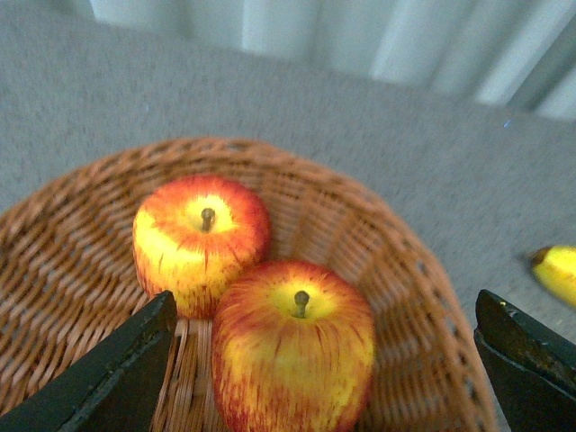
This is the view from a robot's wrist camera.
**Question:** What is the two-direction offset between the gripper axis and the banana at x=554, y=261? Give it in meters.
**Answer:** right: 0.18 meters; down: 0.08 meters

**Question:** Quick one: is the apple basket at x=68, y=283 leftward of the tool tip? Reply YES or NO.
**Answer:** YES

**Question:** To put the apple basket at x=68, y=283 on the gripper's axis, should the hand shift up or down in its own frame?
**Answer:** down

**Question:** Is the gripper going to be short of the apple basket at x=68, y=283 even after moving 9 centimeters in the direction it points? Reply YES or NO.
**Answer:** NO

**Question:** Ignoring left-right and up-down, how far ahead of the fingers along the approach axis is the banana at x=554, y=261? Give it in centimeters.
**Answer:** 12 centimeters

